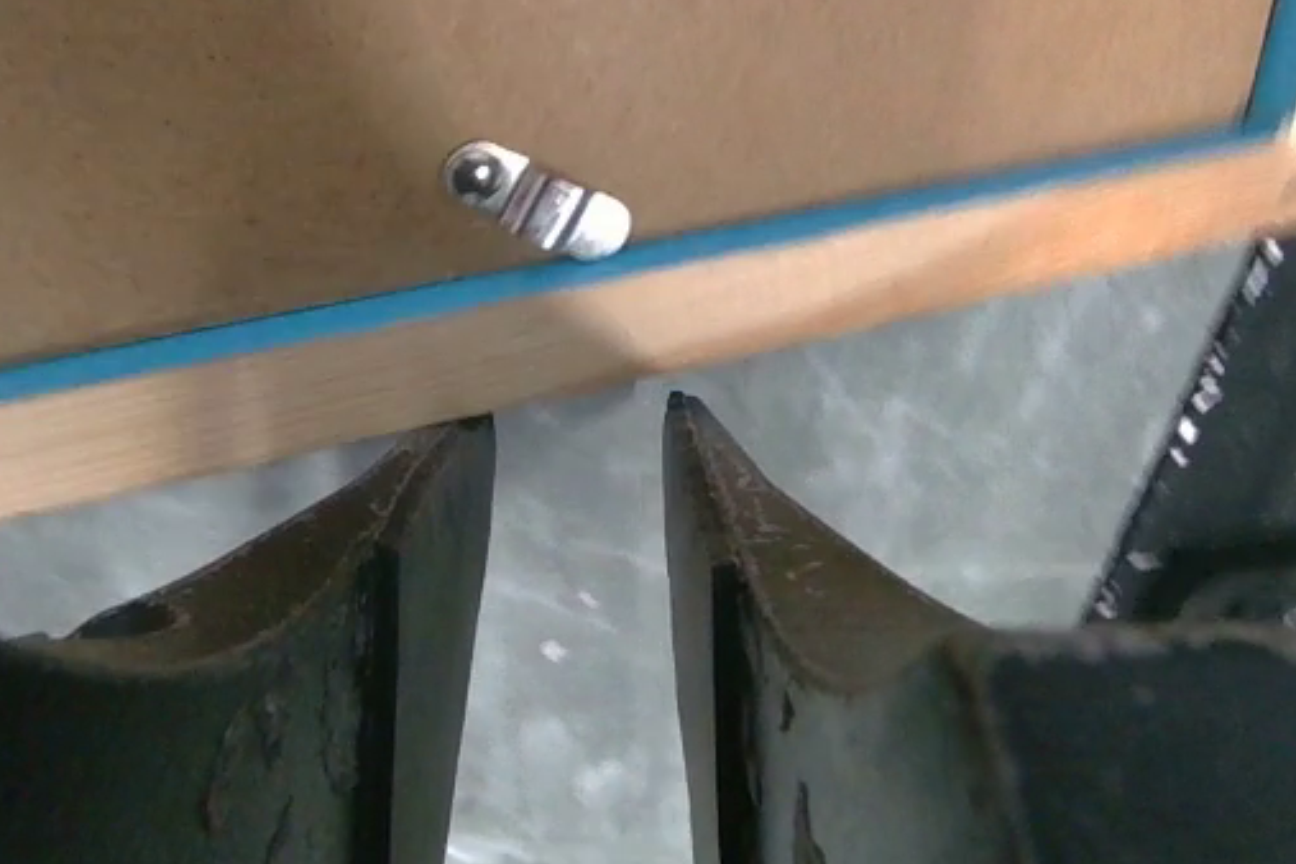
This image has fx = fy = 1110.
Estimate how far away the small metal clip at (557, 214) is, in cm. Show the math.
True size ≈ 2.6 cm
Endpoints: (444, 162), (623, 244)
Size in pixels = √((623 − 444)² + (244 − 162)²) = 197 px
Distance from the camera = focal length × true size / size in pixels = 1110 × 2.6 / 197 = 14.6 cm
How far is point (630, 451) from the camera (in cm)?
16.6
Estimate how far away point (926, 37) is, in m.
0.149
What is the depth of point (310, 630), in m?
0.071
